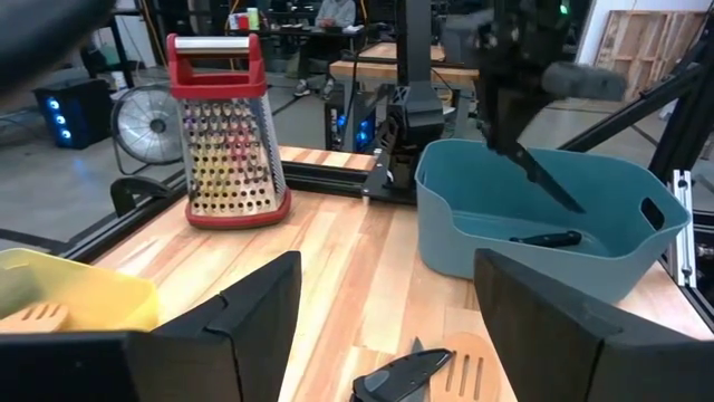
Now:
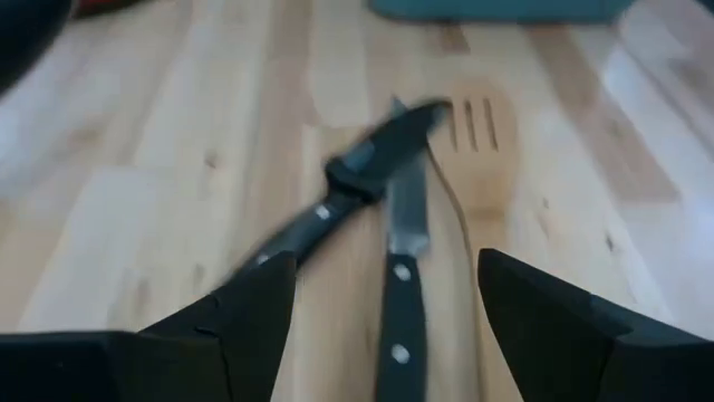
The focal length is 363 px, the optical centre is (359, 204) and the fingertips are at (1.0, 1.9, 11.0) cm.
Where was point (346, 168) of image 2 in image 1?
[365, 387]
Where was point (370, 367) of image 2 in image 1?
out of view
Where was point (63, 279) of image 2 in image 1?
out of view
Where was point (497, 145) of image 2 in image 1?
[477, 397]
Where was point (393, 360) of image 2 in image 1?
out of view
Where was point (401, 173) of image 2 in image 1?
[402, 400]
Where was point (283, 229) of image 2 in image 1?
out of view
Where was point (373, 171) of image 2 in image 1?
[383, 395]
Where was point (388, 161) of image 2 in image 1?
[397, 388]
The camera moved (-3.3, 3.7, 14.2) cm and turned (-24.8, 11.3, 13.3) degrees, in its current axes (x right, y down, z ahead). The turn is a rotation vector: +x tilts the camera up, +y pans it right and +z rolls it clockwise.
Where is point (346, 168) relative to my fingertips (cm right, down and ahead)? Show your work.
Match in image 1: (365, 387)
Lens distortion: small
With the camera's turn undone = (365, 387) rotated by (24.8, -11.3, -13.3) degrees = (316, 220)
Shift in y = 220 − 168 = 52 px
Pixels from centre = 220 − 204 = 16 px
Depth = (focal length × move down − pixels from centre × move ahead) ÷ shift = (363 × 3.7 − 16 × 14.2) ÷ 52 = (1343.1 − 227.2) ÷ 52 = 1115.9 ÷ 52 = 21.5 cm
Right of the camera = (x − centre x) × depth ÷ focal length = (346 − 359) × 21.5 ÷ 363 = -0.8 cm
Down from the camera = (y − centre y) × depth ÷ focal length = (168 − 204) × 21.5 ÷ 363 = -2.1 cm
Offset = (right, down, depth) − fingertips = (-0.8, -2.1, 21.5) − (1.0, 1.9, 11.0) = (-1.8, -4.0, 10.5) cm
Between the fingers? no
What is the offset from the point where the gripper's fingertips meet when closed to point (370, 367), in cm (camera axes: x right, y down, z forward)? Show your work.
Match in image 1: out of view, so can't triangulate
Depth ≈ 15.9 cm
Right of the camera = (x − centre x) × depth ÷ focal length = (370 − 359) × 15.9 ÷ 363 = 0.5 cm
Down from the camera = (y − centre y) × depth ÷ focal length = (367 − 204) × 15.9 ÷ 363 = 7.1 cm
Offset = (right, down, depth) − fingertips = (0.5, 7.1, 15.9) − (1.0, 1.9, 11.0) = (-0.5, 5.2, 4.9) cm
Between the fingers? no
